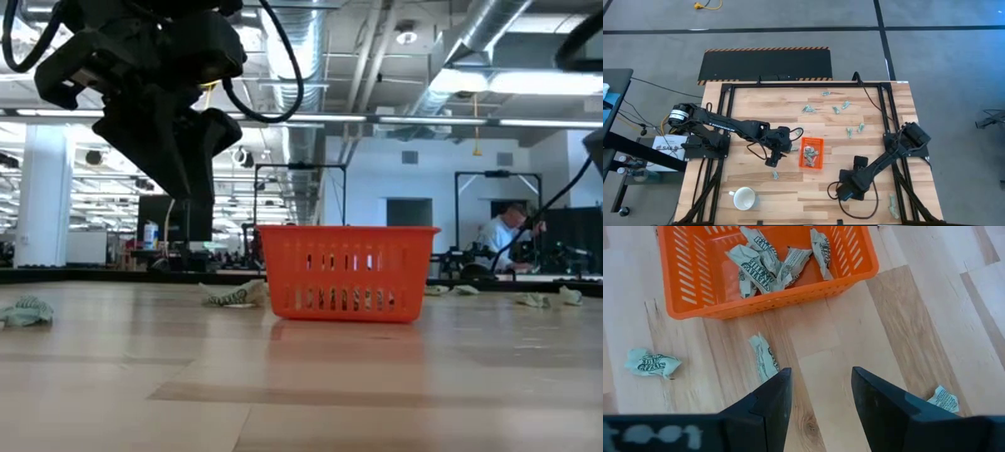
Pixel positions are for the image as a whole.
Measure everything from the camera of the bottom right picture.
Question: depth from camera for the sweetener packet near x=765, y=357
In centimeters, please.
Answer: 17.9 cm.

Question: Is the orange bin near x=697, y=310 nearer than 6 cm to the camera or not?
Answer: No.

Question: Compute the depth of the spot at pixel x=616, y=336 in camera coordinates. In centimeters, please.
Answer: 20.0 cm.

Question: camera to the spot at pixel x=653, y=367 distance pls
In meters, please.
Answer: 0.186 m.

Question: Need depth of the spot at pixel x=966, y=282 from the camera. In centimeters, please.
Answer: 19.8 cm.

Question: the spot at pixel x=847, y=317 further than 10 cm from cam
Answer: Yes.

